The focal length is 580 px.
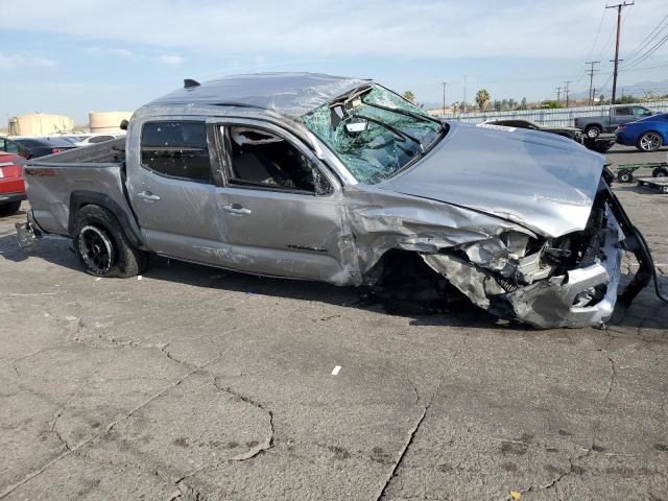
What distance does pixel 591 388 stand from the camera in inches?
133

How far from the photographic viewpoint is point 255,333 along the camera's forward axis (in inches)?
179

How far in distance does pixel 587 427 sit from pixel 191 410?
2.21 meters

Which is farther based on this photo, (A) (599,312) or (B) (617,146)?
(B) (617,146)

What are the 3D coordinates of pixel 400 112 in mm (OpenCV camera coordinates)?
(645, -1345, 5613)

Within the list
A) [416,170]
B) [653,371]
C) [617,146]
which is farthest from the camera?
[617,146]

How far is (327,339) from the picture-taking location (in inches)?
171

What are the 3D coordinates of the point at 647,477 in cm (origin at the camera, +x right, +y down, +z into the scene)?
(141, 102, 260)

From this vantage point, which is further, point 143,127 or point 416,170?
point 143,127

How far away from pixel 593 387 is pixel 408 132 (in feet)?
9.12

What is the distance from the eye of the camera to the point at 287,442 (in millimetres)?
3057

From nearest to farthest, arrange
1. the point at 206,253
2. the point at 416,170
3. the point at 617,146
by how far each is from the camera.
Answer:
the point at 416,170 → the point at 206,253 → the point at 617,146

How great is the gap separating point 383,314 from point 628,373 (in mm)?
1853

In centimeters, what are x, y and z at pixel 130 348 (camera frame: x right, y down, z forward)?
(-156, 75, 443)

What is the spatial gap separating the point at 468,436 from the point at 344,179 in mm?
2108

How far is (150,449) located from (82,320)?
2.42 m

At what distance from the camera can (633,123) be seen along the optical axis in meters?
19.0

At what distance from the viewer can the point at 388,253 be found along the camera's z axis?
4.27 m

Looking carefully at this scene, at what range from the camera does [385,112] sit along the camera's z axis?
5453 mm

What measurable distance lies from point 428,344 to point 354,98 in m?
2.43

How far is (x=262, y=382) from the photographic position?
3.73 meters

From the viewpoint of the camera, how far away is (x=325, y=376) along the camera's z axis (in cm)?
377
